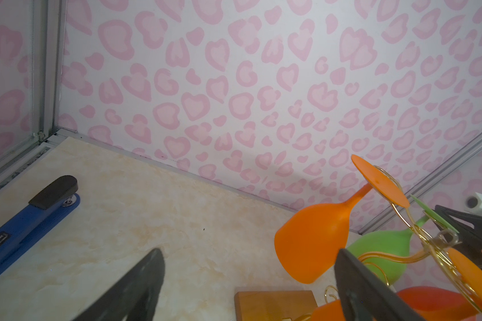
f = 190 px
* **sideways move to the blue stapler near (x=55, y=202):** left 30.6 centimetres
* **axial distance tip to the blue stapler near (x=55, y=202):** 17.2 centimetres
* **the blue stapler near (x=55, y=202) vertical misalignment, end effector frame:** down 11.7 centimetres
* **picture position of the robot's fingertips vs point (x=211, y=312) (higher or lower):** higher
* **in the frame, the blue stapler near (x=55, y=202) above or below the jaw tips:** above
